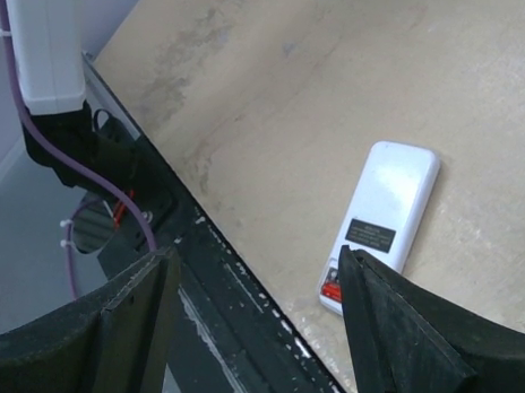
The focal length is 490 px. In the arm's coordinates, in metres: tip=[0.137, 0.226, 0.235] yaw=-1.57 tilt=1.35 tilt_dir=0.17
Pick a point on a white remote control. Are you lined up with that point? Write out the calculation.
White remote control: at (390, 198)
Going straight down, the gripper lands at: (470, 331)
Offset right in the image ≈ -0.034 m
Offset up in the image ≈ 0.094 m
Image right, in the arm's axes = (cos(yaw), sin(yaw)) = (cos(-1.57), sin(-1.57)) = (0.001, -1.000)
Image up, in the arm's axes = (-sin(yaw), cos(yaw)) = (1.000, 0.001)
Move = offset right × image right + offset up × image up = -0.034 × (0.001, -1.000) + 0.094 × (1.000, 0.001) = (0.094, 0.034) m
Target = tip + move = (0.137, 0.226) + (0.094, 0.034) = (0.231, 0.260) m
Length of the move = √(0.094² + 0.034²) = 0.100 m
Lined up (within 0.02 m)? 0.100 ≥ 0.02, so no
